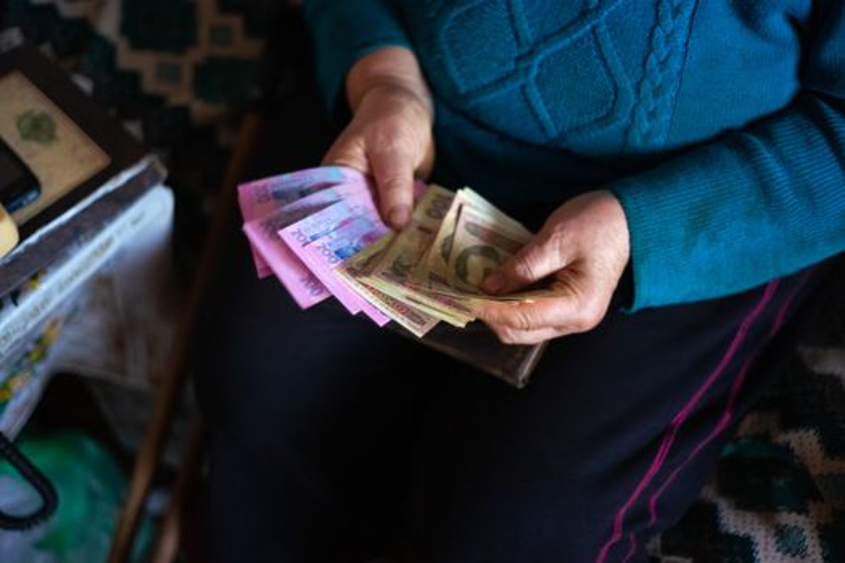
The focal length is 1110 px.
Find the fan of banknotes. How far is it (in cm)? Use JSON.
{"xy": [377, 256], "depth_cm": 65.8}
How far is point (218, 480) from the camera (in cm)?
74.0
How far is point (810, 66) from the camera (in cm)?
65.3
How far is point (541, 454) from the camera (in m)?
0.65
